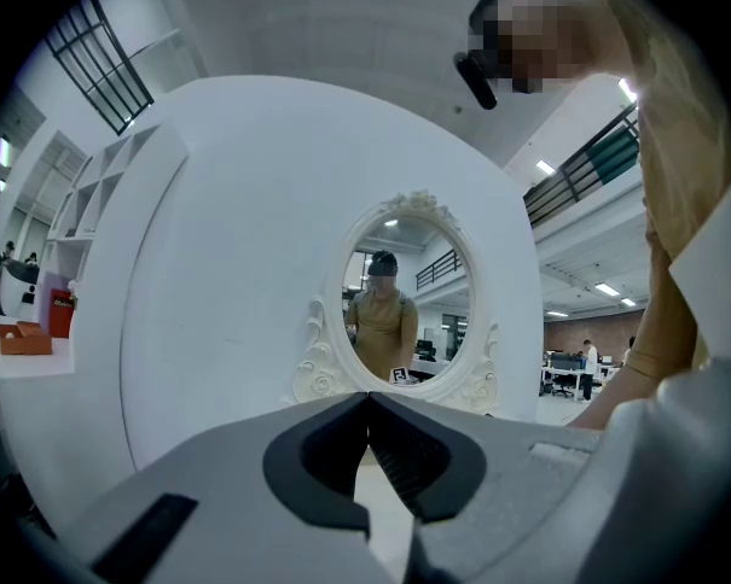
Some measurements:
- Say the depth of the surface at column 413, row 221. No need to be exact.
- 63 cm
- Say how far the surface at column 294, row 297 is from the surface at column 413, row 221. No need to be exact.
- 49 cm
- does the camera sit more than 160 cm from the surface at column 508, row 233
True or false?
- false
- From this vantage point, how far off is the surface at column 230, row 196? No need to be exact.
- 54 cm
